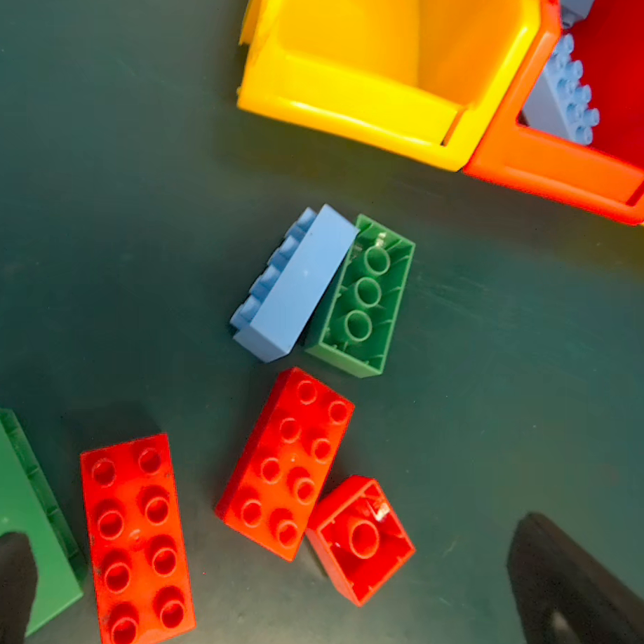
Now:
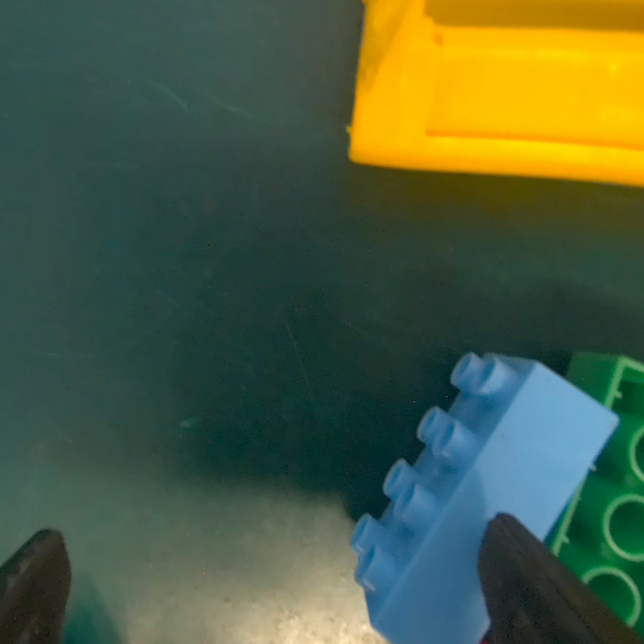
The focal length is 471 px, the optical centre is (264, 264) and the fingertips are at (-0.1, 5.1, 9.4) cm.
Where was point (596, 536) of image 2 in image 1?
[352, 296]
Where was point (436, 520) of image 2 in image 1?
[278, 277]
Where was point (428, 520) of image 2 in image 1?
[274, 279]
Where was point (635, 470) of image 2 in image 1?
[367, 267]
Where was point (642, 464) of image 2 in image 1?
[370, 265]
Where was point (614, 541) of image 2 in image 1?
[360, 298]
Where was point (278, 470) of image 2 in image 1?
[183, 288]
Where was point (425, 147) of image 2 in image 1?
[276, 103]
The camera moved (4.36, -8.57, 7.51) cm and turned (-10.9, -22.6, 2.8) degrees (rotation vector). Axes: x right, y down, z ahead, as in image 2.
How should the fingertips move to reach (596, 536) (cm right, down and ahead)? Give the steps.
Same point in image 1: (352, 296)
Lens distortion: small
With the camera's turn undone = (352, 296) rotated by (10.9, 22.6, -2.8) degrees = (573, 192)
Shift in y = 192 - 536 = -344 px
Pixels from centre = 192 - 264 = -72 px
Depth = (focal length · move down - pixels from centre · move ahead) / shift = (471 · (-8.57) - (-72) · 7.51) / (-344) = (-4036.47 - (-540.72)) / (-344) = -3495.75 / (-344) = 10.2 cm
Right of the camera ≈ 7.2 cm
Down from the camera ≈ 5.5 cm
From the fingertips = (right, down, depth) - fingertips = (7.2, 5.5, 10.2) - (-0.1, 5.1, 9.4) = (7.3, 0.4, 0.8) cm
Between the fingers? no
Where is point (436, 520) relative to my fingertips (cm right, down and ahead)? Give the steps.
Same point in image 1: (278, 277)
Lens distortion: small
With the camera's turn undone = (278, 277) rotated by (10.9, 22.6, -2.8) degrees = (477, 177)
Shift in y = 177 - 520 = -343 px
Pixels from centre = 177 - 264 = -87 px
Depth = (focal length · move down - pixels from centre · move ahead) / shift = (471 · (-8.57) - (-87) · 7.51) / (-343) = (-4036.47 - (-653.37)) / (-343) = -3383.1 / (-343) = 9.9 cm
Right of the camera ≈ 3.6 cm
Down from the camera ≈ 5.0 cm
From the fingertips = (right, down, depth) - fingertips = (3.6, 5.0, 9.9) - (-0.1, 5.1, 9.4) = (3.7, -0.1, 0.5) cm
Between the fingers? maybe
